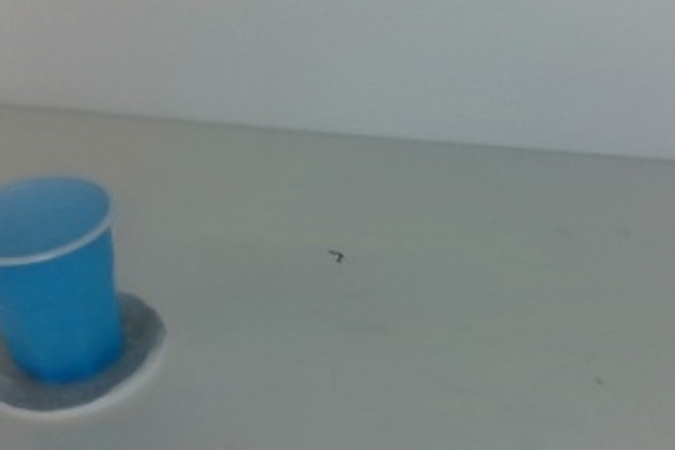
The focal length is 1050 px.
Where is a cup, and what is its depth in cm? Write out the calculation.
Pixel: (31, 233)
Edges: (26, 180), (41, 379)
Size in pixels = √((41 - 26)² + (379 - 180)²) = 200 px
Physical size ≈ 9.1 cm
Depth = focal length × physical size / size in pixels = 1050 × 9.1 / 200 = 47.8 cm
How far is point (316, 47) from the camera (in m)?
0.65
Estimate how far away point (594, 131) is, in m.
0.64
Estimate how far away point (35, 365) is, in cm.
47.8
